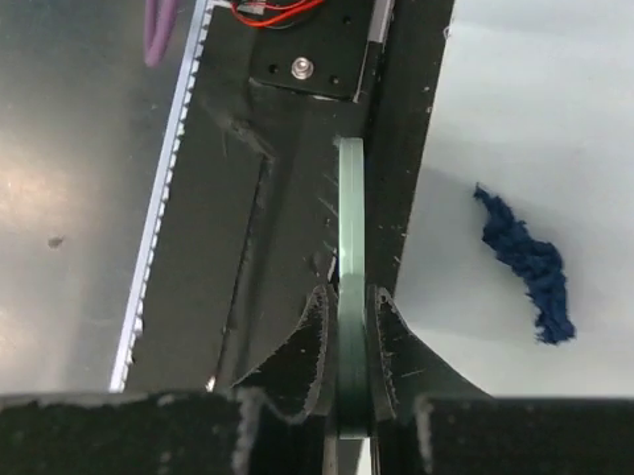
The depth of the spot at (264, 242) is 34.1 centimetres.
Measured from the camera, the spot at (211, 63) is 35.3 centimetres away.
The camera is separated from the spot at (52, 91) by 37.5 centimetres.
In this image, the depth of the spot at (507, 169) is roughly 32.1 centimetres.
The z-distance from the camera to the spot at (481, 363) is 31.7 centimetres.
Along the camera's viewing axis, the spot at (455, 383) is 8.0 centimetres out.
The distance from the camera to the spot at (316, 110) is 34.0 centimetres.
